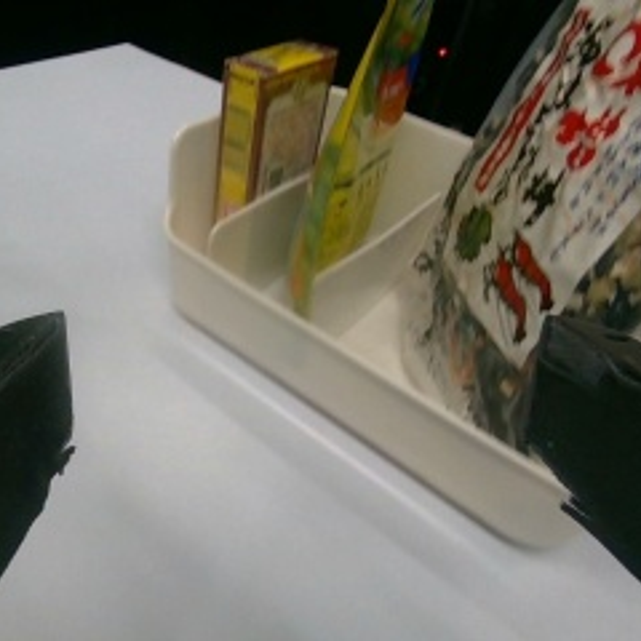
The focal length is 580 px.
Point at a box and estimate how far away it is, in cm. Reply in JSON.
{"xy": [276, 78], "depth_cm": 24.9}
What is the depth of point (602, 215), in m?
0.18
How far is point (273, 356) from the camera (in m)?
0.27
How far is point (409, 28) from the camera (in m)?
0.23
